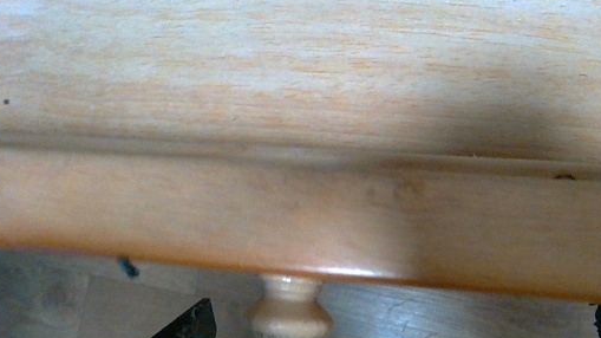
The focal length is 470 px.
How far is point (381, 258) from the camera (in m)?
0.065
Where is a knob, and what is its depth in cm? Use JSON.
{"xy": [291, 310], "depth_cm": 11.3}
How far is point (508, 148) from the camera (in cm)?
15.1
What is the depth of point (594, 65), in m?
0.153
